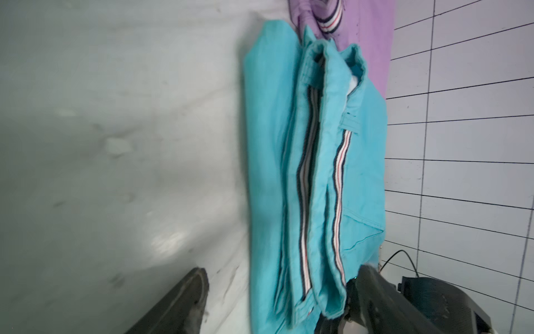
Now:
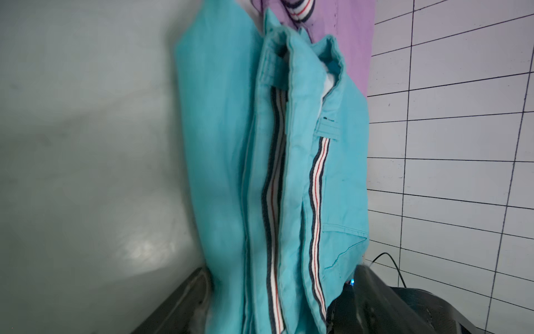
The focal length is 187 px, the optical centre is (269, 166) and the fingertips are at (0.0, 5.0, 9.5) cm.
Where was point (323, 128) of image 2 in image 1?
[346, 121]
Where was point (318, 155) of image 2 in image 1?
[341, 145]
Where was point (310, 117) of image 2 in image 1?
[337, 110]
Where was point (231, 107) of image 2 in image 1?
[279, 101]
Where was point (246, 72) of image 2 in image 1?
[290, 74]
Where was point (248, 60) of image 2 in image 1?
[292, 65]
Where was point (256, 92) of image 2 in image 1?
[297, 89]
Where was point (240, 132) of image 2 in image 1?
[284, 120]
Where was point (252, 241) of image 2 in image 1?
[289, 206]
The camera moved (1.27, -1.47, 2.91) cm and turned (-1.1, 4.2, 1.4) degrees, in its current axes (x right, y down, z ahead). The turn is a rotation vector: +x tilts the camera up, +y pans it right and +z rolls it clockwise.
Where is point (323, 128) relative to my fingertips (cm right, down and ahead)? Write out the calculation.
Same point in image 1: (346, 121)
Lens distortion: small, but non-square pixels can throw off triangulation
Depth ≈ 13.5 cm
Right of the camera = (x - centre x) * depth / focal length = (323 - 269) * 13.5 / 187 = 3.9 cm
Down from the camera = (y - centre y) * depth / focal length = (128 - 166) * 13.5 / 187 = -2.7 cm
From the fingertips = (right, down, depth) - fingertips = (3.9, -2.7, 13.5) - (0.0, 5.0, 9.5) = (3.9, -7.7, 4.0) cm
Between the fingers? no
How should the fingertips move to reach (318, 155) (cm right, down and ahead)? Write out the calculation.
Same point in image 1: (341, 145)
Lens distortion: small, but non-square pixels can throw off triangulation
Depth ≈ 13.0 cm
Right of the camera = (x - centre x) * depth / focal length = (318 - 269) * 13.0 / 187 = 3.4 cm
Down from the camera = (y - centre y) * depth / focal length = (155 - 166) * 13.0 / 187 = -0.8 cm
From the fingertips = (right, down, depth) - fingertips = (3.4, -0.8, 13.0) - (0.0, 5.0, 9.5) = (3.4, -5.8, 3.5) cm
Between the fingers? no
